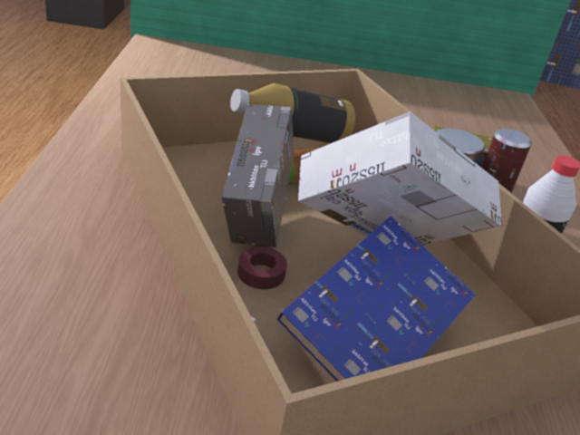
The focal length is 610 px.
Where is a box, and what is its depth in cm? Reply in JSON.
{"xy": [401, 182], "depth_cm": 64.6}
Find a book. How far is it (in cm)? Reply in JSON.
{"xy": [376, 305], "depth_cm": 64.4}
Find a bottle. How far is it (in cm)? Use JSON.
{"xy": [305, 111], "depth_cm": 85.2}
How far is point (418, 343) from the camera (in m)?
0.633
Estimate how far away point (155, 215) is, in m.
0.790
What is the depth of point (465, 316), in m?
0.741
